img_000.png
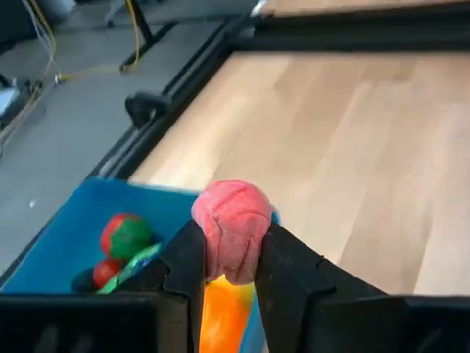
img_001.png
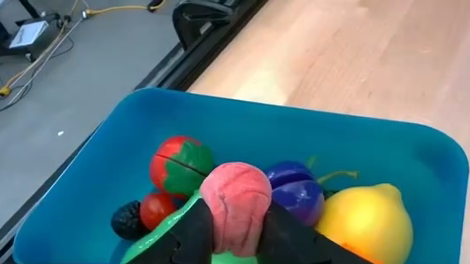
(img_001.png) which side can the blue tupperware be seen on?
right

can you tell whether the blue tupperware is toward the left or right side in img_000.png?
left

